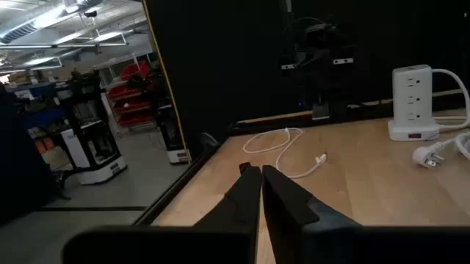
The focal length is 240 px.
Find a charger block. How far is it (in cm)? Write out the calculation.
Pixel: (413, 127)
Edge pixels: (408, 66), (415, 140)
Apparent size = √((415 − 408)² + (140 − 66)²) = 74 px
Real size ≈ 15.2 cm
Distance from the camera = focal length × real size / apparent size = 240 × 15.2 / 74 = 49.3 cm
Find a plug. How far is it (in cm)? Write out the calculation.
Pixel: (427, 158)
Edge pixels: (428, 147), (428, 167)
Apparent size = 167 − 147 = 20 px
Real size ≈ 3.5 cm
Distance from the camera = focal length × real size / apparent size = 240 × 3.5 / 20 = 42.0 cm
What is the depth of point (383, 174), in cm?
41.2
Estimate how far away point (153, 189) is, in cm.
241.0
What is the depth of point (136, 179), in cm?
275.7
